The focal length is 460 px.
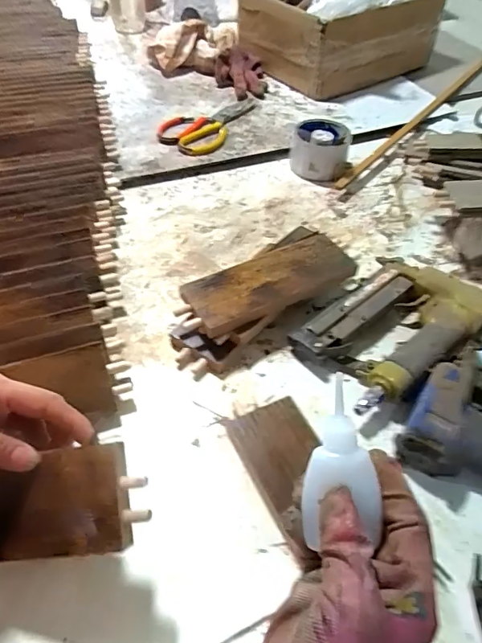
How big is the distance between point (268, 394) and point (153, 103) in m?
0.613

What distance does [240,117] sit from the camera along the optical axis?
0.781 meters

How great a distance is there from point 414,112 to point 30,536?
0.850 metres

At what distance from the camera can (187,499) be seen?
0.371 metres

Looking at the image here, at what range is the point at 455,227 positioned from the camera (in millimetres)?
615

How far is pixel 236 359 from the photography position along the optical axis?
46.0cm

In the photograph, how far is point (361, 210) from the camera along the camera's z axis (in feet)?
2.121

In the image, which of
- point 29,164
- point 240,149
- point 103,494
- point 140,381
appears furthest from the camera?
point 240,149

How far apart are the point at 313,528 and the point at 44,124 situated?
622 mm

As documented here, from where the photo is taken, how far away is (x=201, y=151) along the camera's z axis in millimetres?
702

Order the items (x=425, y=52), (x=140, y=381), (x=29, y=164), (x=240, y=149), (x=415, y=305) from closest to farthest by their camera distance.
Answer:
(x=140, y=381)
(x=415, y=305)
(x=29, y=164)
(x=240, y=149)
(x=425, y=52)

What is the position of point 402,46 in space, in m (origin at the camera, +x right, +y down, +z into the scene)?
(0.299, -0.511, 0.859)

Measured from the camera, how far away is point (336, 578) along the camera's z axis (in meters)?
0.211

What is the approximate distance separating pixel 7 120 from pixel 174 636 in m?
0.648

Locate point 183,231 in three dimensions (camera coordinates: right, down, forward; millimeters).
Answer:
(-75, -116, 602)

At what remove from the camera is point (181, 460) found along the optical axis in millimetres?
392

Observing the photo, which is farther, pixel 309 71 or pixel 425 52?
pixel 425 52

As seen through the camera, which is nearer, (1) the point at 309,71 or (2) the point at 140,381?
(2) the point at 140,381

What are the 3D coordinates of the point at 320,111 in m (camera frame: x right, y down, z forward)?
(0.139, -0.370, 0.814)

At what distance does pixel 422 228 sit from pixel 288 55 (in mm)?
443

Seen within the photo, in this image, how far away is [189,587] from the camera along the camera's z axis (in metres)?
0.327

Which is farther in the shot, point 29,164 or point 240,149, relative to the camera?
point 240,149

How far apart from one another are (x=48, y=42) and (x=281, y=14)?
1.376 ft
